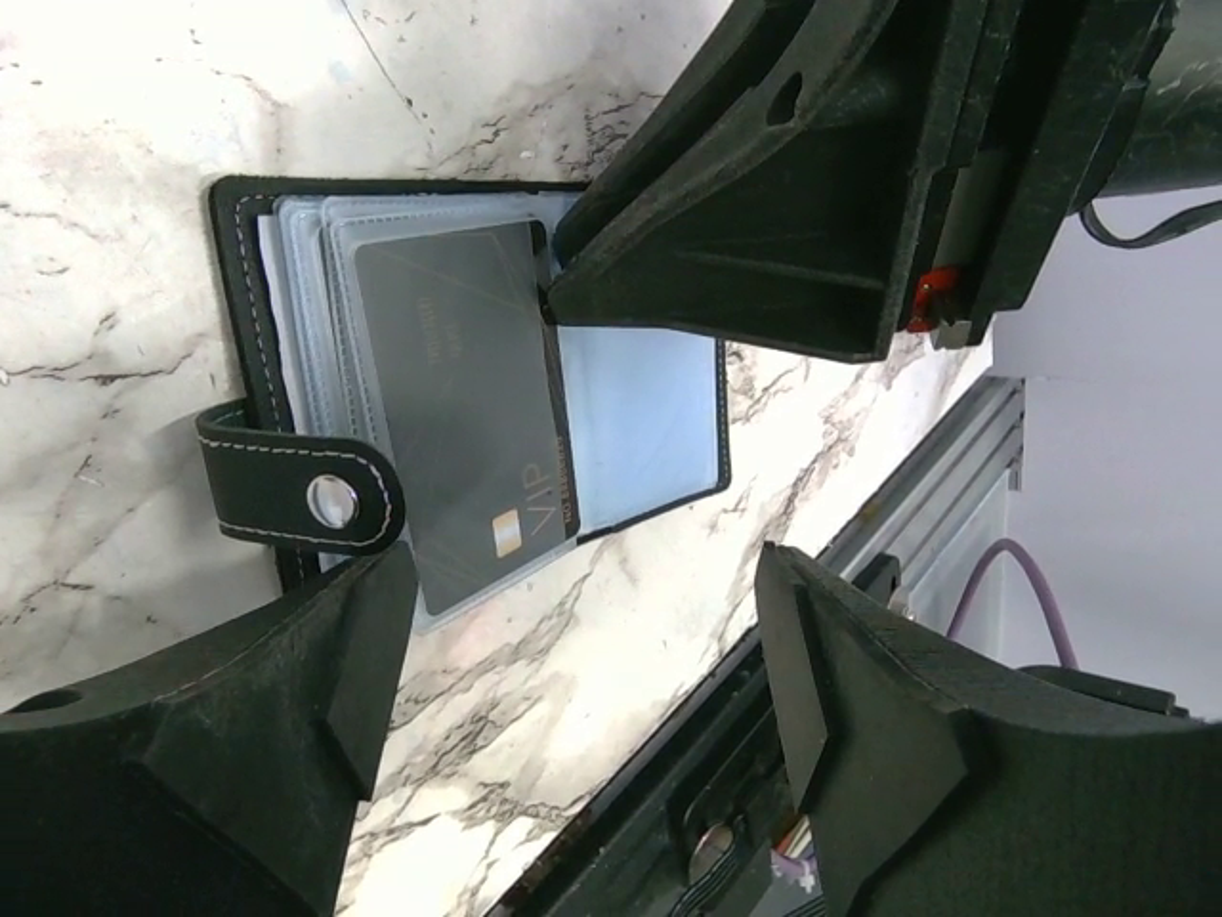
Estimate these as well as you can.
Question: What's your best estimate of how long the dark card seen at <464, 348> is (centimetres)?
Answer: 8.5 cm

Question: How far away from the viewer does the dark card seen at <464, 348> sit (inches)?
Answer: 6.7 in

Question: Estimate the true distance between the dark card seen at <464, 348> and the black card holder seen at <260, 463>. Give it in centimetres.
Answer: 5.5 cm

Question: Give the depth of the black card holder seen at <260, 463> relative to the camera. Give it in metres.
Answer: 0.132 m

